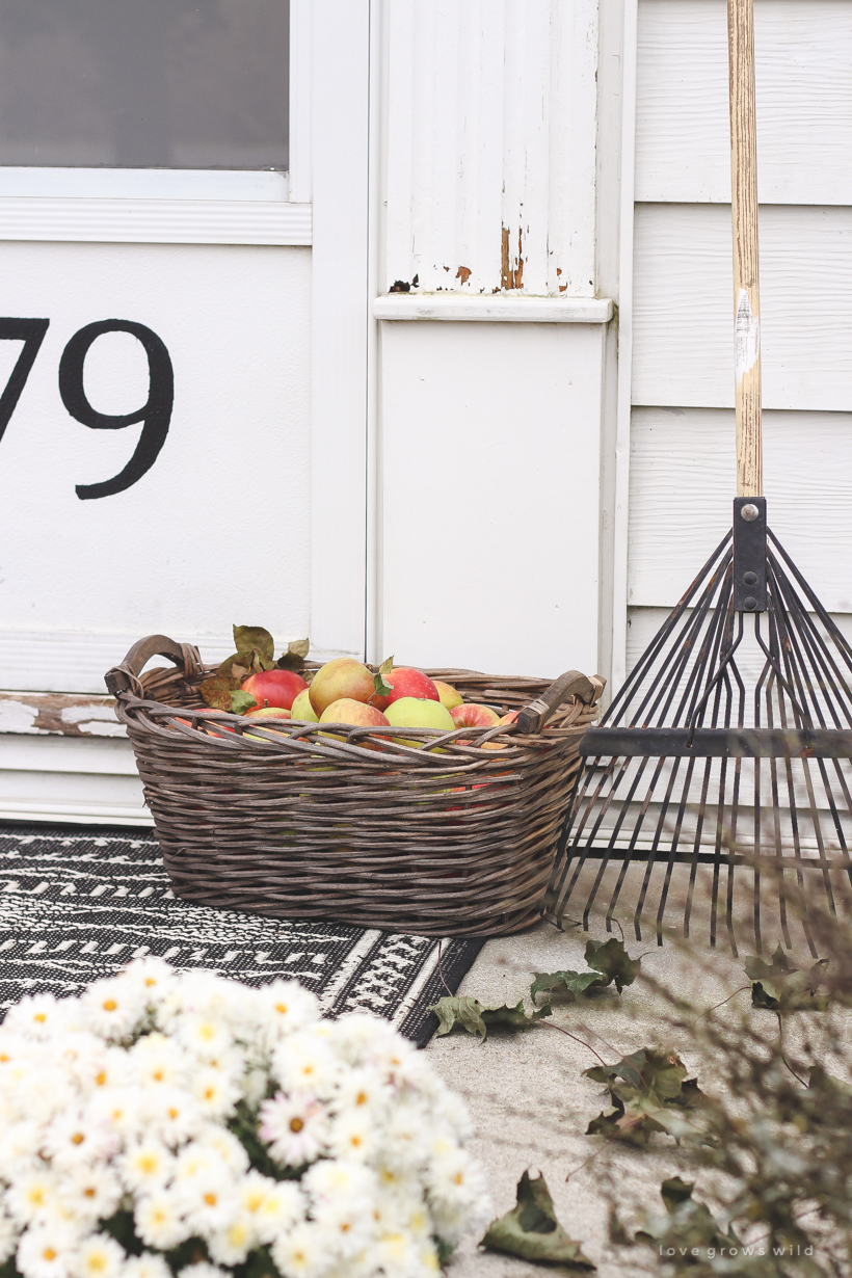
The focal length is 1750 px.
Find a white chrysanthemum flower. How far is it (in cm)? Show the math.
Position in the image: (294, 1128)
Opposite edges: (270, 1100), (317, 1156)
Apparent span = √((317 - 270)² + (1156 - 1100)²) = 73 px
Actual span ≈ 4.8 cm
Distance from the camera = focal length × actual span / apparent span = 1750 × 4.8 / 73 = 115.1 cm
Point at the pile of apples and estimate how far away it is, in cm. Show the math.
Position in the image: (366, 698)
Opposite edges: (240, 688), (516, 713)
Apparent span = √((516 - 240)² + (713 - 688)²) = 277 px
Actual span ≈ 29.5 cm
Distance from the camera = focal length × actual span / apparent span = 1750 × 29.5 / 277 = 186.4 cm
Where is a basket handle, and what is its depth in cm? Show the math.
Position in the image: (142, 659)
Opposite edges: (104, 682), (192, 645)
Apparent span = √((192 - 104)² + (682 - 645)²) = 95 px
Actual span ≈ 10.5 cm
Distance from the camera = focal length × actual span / apparent span = 1750 × 10.5 / 95 = 193.4 cm
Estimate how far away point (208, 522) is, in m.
2.18
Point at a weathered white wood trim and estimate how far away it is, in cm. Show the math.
Position in the image: (490, 309)
Opposite edges: (373, 305), (611, 311)
Apparent span = √((611 - 373)² + (311 - 305)²) = 238 px
Actual span ≈ 27.9 cm
Distance from the camera = focal length × actual span / apparent span = 1750 × 27.9 / 238 = 205.1 cm
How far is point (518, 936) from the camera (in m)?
1.83
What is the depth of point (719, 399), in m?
2.08
